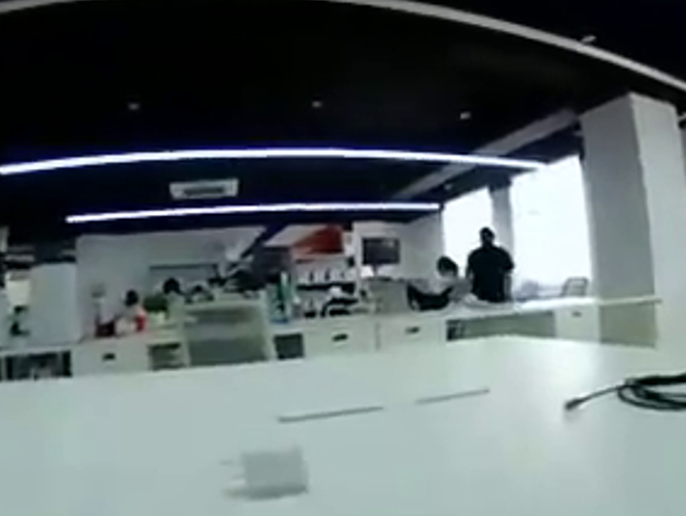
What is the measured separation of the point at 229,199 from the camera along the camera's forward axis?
5.777m

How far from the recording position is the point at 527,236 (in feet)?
18.943

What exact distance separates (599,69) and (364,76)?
6.800 ft

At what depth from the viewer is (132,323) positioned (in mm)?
3033

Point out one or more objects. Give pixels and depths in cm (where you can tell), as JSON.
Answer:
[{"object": "small white charger adapter", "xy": [270, 471], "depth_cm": 35.5}, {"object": "thin black cable", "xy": [670, 388]}]

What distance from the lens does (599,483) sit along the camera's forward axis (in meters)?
0.303

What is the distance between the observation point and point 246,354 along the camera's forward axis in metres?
2.258

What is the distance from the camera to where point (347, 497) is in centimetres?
34.0

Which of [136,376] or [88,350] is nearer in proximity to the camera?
[136,376]

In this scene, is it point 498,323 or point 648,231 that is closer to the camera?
point 498,323

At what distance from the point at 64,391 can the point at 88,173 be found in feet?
16.529

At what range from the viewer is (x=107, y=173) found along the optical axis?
206.51 inches

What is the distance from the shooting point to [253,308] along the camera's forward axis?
2.247 meters

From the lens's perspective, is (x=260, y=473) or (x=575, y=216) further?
(x=575, y=216)

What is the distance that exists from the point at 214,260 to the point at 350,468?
5556 millimetres

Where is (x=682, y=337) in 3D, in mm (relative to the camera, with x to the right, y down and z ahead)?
(3071, 672, 3846)

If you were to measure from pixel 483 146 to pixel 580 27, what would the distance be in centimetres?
247.9

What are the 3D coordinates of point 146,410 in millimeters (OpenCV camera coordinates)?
(-295, 218, 691)
